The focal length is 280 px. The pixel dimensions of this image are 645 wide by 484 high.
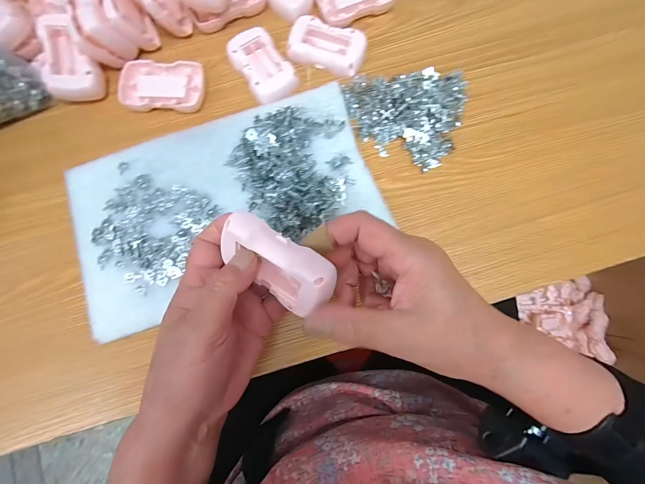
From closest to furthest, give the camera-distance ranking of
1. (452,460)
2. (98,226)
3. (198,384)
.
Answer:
1. (198,384)
2. (452,460)
3. (98,226)

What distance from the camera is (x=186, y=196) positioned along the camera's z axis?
0.964 feet

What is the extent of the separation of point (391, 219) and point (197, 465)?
10.03 inches

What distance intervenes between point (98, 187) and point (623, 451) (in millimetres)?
475

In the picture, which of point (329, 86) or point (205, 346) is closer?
point (205, 346)

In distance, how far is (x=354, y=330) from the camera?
0.532ft

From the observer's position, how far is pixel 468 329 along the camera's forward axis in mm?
162

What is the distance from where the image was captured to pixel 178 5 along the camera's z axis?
1.080 feet

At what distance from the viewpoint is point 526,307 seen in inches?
33.12

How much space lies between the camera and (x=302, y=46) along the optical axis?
1.043 feet

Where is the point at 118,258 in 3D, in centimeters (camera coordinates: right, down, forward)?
(-20.3, 1.7, 28.4)

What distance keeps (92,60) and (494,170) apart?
450mm

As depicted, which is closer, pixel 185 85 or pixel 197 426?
pixel 197 426

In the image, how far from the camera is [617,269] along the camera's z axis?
79.5 cm

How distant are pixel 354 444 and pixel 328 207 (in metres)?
0.21

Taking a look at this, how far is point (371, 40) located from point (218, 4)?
174 mm

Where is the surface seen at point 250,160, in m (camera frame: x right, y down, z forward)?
(-0.072, -0.082, 0.286)

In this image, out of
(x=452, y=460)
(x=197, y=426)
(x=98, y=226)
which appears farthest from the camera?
(x=98, y=226)

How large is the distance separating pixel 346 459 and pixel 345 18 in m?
0.45

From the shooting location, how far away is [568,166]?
11.86 inches

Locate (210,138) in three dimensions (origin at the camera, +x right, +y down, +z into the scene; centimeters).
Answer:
(-12.1, -11.1, 30.6)

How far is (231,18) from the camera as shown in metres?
0.33

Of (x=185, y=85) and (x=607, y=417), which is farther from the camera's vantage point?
(x=185, y=85)
